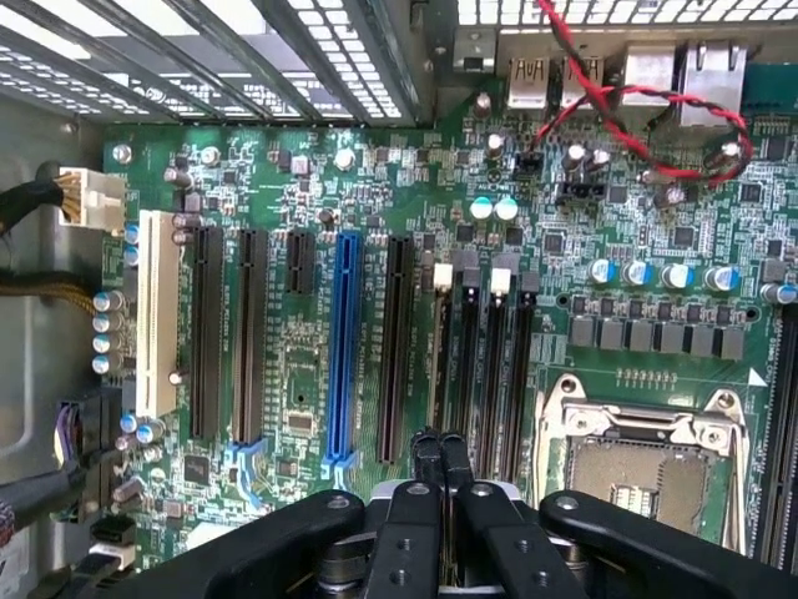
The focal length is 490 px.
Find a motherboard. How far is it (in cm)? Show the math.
Position in the image: (333, 292)
Opposite edges: (100, 333), (780, 318)
Size in the image = √((780 − 100)² + (333 − 318)²) = 680 px
True size ≈ 27.1 cm
Depth = focal length × true size / size in the image = 490 × 27.1 / 680 = 19.5 cm
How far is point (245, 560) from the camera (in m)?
0.082
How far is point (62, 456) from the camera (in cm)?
18.0
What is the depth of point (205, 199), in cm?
20.7
